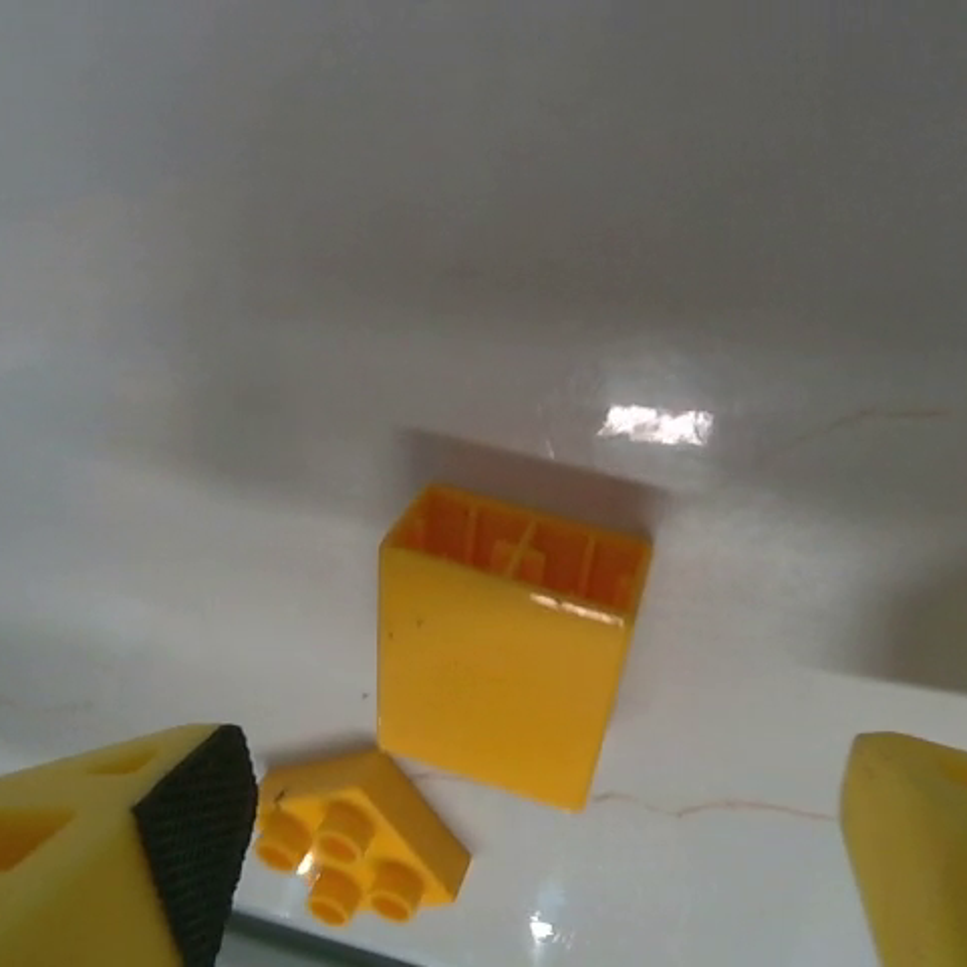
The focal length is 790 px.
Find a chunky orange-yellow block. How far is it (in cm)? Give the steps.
Location: (343, 820)
Opposite edges: (292, 767), (413, 915)
Apparent span = sqrt((413 - 292)^2 + (915 - 767)^2) = 191 px
Physical span ≈ 3.4 cm
Depth = focal length * physical span / apparent span = 790 * 3.4 / 191 = 14.1 cm
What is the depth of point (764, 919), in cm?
13.5
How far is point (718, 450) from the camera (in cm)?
9.2
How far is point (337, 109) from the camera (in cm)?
8.4
